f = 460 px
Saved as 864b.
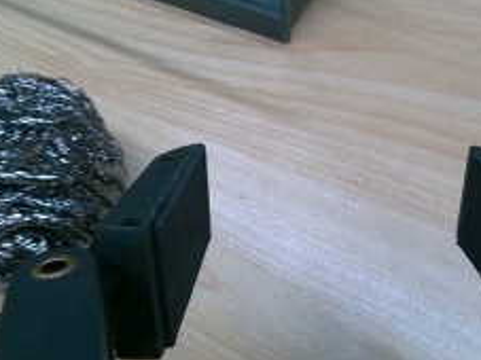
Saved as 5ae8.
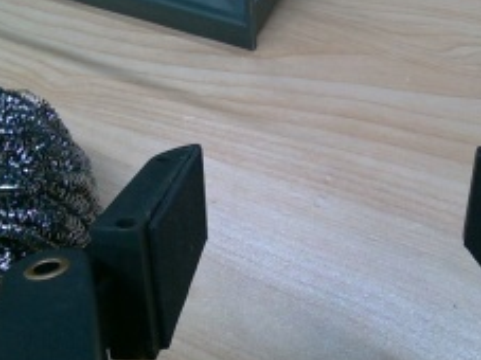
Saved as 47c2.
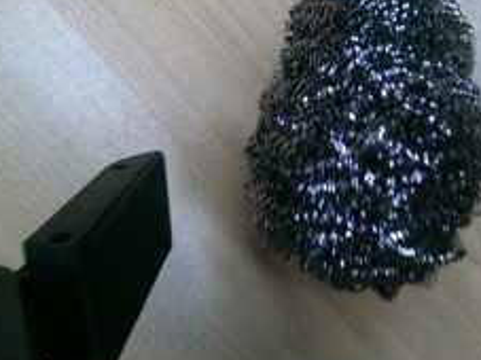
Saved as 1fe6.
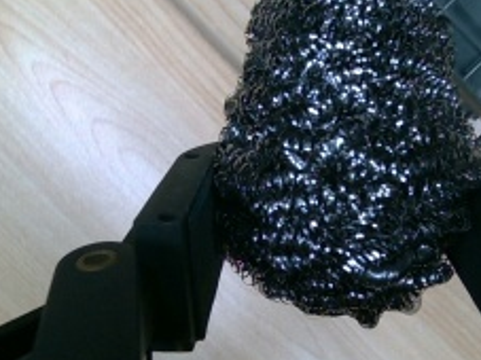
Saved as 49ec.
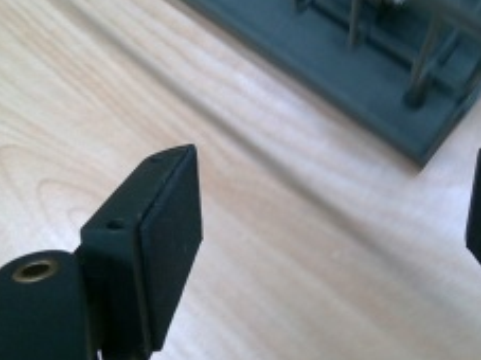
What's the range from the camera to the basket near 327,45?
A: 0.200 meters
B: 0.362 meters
A
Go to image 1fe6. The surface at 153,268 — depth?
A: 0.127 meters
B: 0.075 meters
B
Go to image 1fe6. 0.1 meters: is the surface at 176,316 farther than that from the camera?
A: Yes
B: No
B
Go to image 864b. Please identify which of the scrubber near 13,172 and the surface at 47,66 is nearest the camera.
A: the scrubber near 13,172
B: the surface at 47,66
A
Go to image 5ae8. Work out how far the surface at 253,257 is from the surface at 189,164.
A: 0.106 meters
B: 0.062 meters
B
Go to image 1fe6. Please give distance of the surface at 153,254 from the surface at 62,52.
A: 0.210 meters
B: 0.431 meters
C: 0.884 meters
A
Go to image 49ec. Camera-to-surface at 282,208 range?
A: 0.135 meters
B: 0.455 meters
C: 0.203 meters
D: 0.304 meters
C
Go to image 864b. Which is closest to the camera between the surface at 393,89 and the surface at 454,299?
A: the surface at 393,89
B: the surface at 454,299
B
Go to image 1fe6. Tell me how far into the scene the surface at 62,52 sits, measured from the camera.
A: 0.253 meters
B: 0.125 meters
A
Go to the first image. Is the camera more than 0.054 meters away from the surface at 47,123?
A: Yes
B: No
A
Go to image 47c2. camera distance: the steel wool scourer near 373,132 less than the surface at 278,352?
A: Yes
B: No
A
